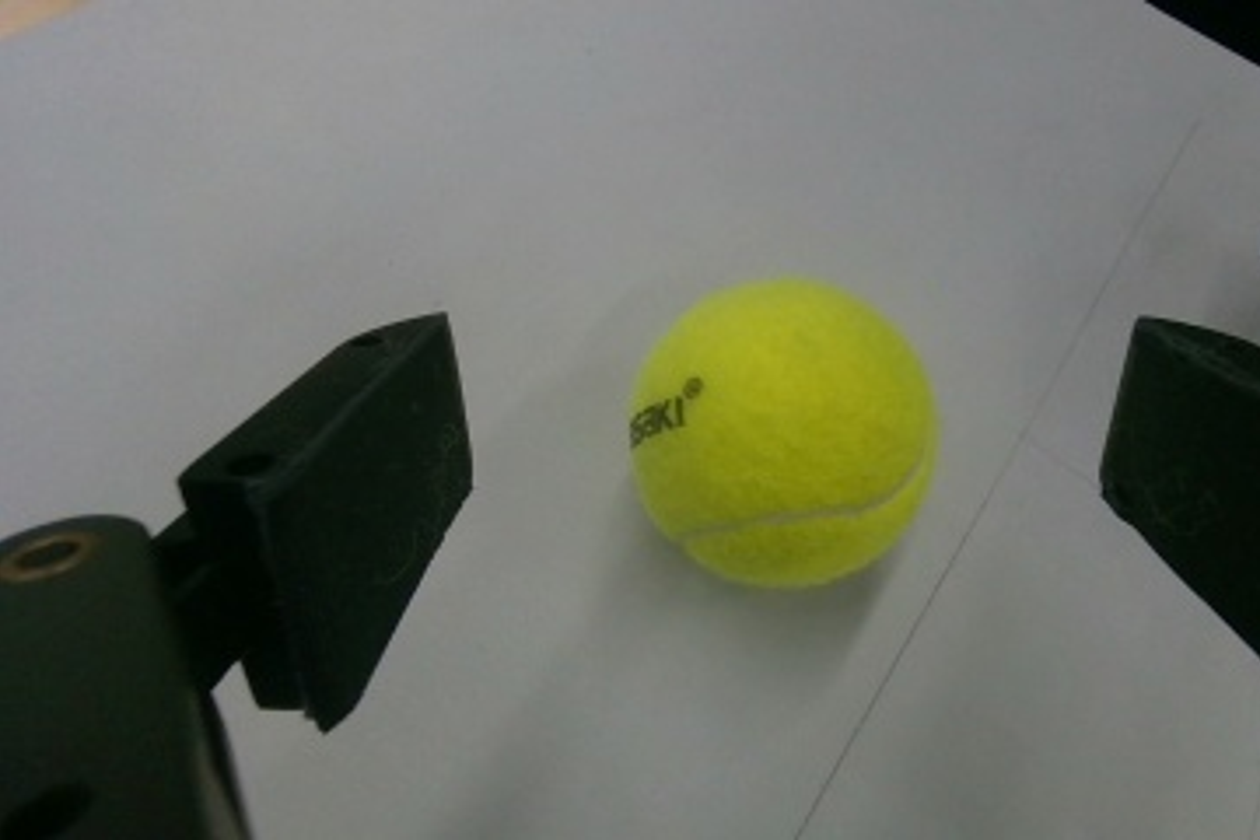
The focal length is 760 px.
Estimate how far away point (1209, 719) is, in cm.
19.2
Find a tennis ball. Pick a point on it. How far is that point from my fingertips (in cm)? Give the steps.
Where the fingertips would meet: at (771, 387), depth ≈ 10.8 cm
Tennis ball: at (782, 404), depth ≈ 13.6 cm
Ahead = object depth - fingertip depth = 13.6 - 10.8 = 2.8 cm
Right of the fingertips ≈ 0.3 cm
Down from the fingertips ≈ 0.2 cm
Total distance = √(ahead² + right² + down²) = √(2.8² + 0.3² + 0.2²) = 2.8 cm
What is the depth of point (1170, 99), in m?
0.315
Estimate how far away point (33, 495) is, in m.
0.161
